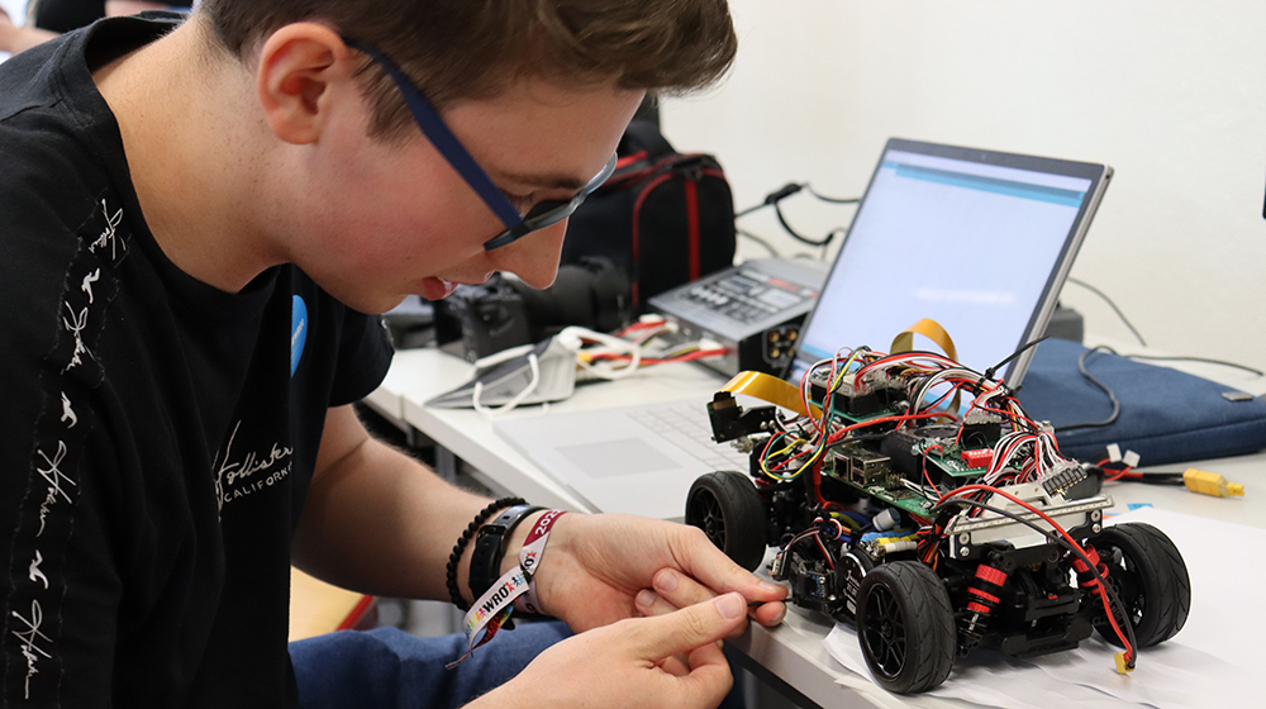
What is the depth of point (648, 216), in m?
1.728
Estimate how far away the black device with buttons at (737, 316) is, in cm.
152.6
